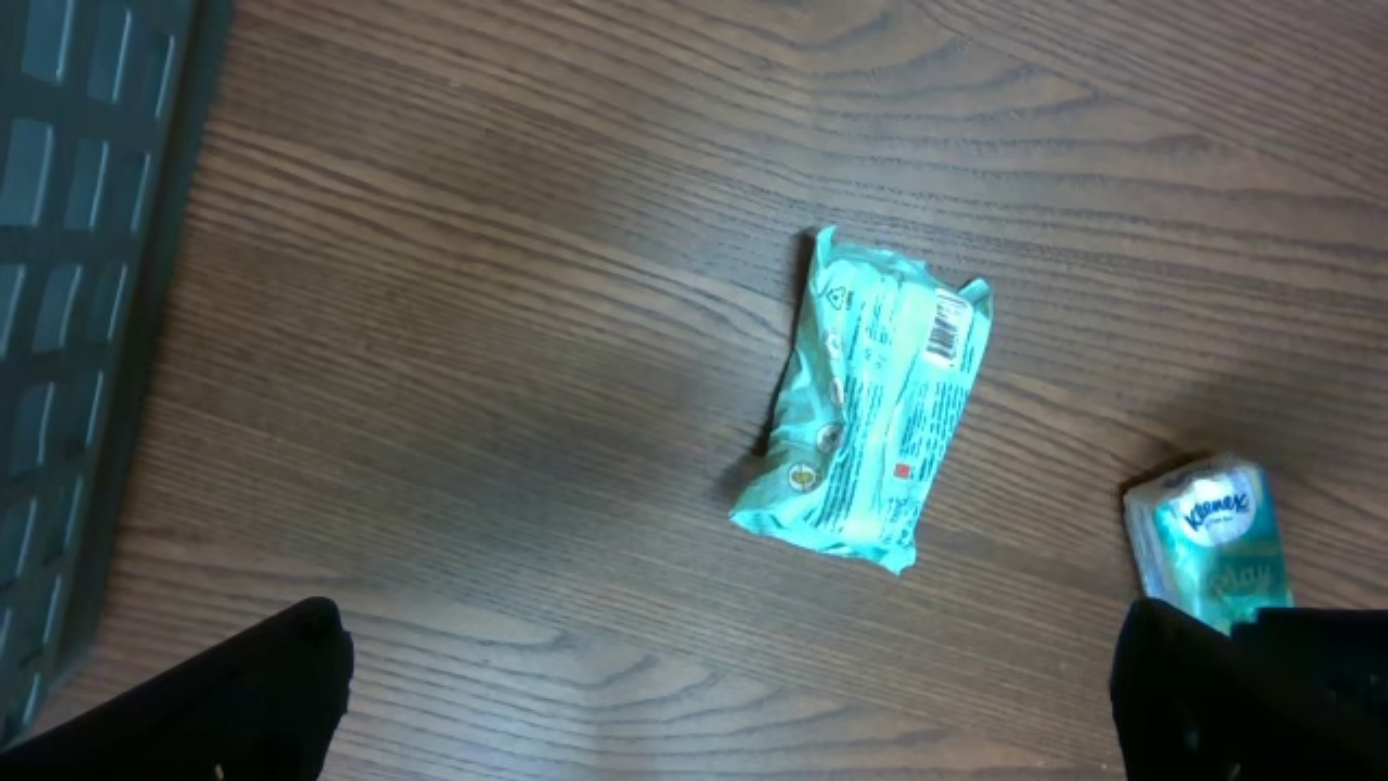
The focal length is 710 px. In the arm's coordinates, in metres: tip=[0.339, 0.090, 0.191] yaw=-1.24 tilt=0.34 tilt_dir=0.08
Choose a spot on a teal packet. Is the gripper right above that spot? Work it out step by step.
Teal packet: pixel (890, 333)
Going straight down, the gripper lands at: (653, 415)
Offset right in the image ≈ 0.090 m
Offset up in the image ≈ 0.036 m
Image right, in the arm's axes = (cos(yaw), sin(yaw)) = (cos(-1.24), sin(-1.24)) = (0.325, -0.946)
Image up, in the arm's axes = (-sin(yaw), cos(yaw)) = (0.946, 0.325)
Move = offset right * image right + offset up * image up = 0.090 * (0.325, -0.946) + 0.036 * (0.946, 0.325) = (0.063, -0.073) m
Target = tip + move = (0.339, 0.090) + (0.063, -0.073) = (0.402, 0.017) m
Distance to move = sqrt(0.063^2 + (-0.073)^2) = 0.096 m
Lined up (within 0.02 m)? 0.096 >= 0.02, so no
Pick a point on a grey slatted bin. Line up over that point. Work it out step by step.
Grey slatted bin: pixel (109, 61)
Going straight down, the gripper lands at: (653, 415)
Offset right in the image ≈ -0.150 m
Offset up in the image ≈ 0.111 m
Image right, in the arm's axes = (cos(yaw), sin(yaw)) = (cos(-1.24), sin(-1.24)) = (0.325, -0.946)
Image up, in the arm's axes = (-sin(yaw), cos(yaw)) = (0.946, 0.325)
Move = offset right * image right + offset up * image up = -0.150 * (0.325, -0.946) + 0.111 * (0.946, 0.325) = (0.056, 0.178) m
Target = tip + move = (0.339, 0.090) + (0.056, 0.178) = (0.395, 0.268) m
Distance to move = sqrt(0.056^2 + 0.178^2) = 0.187 m
Lined up before the move (within 0.02 m)? 0.187 >= 0.02, so no
